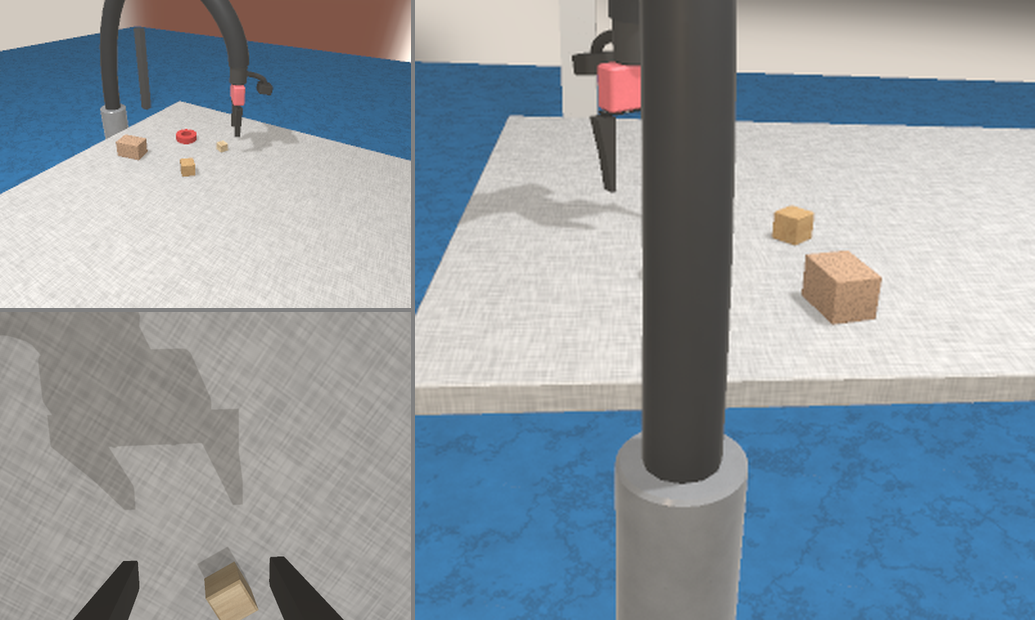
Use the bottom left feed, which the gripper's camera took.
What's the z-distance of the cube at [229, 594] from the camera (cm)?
15.6 cm
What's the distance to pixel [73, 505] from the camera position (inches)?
6.6 in
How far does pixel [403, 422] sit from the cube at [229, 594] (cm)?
16.0 cm
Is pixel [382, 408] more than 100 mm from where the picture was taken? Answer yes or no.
yes
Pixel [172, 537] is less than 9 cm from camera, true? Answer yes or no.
no
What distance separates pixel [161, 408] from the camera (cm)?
16.2 cm
